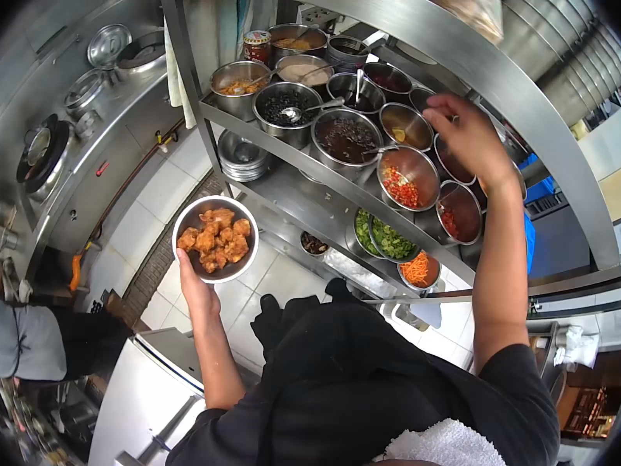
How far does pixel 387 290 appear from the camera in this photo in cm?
97.7

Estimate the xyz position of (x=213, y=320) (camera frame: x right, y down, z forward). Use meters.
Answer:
(-0.180, 0.161, 0.396)

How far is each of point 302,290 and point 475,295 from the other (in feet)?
3.819

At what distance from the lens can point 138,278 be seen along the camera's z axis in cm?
134.8

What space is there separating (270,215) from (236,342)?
2.757 ft

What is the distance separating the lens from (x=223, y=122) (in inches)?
16.63

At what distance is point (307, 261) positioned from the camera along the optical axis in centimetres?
131.4

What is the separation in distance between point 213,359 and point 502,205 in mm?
508

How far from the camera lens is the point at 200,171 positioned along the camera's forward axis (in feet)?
5.209

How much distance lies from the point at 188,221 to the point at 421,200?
47.0 cm

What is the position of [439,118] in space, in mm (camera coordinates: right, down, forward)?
(171, -151, 256)

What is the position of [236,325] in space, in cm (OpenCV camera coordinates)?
(-45.7, 57.4, 135.7)

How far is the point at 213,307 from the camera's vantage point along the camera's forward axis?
1.345 feet

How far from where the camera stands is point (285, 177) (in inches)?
30.33

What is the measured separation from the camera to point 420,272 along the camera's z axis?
2.346 ft

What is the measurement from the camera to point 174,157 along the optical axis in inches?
61.96
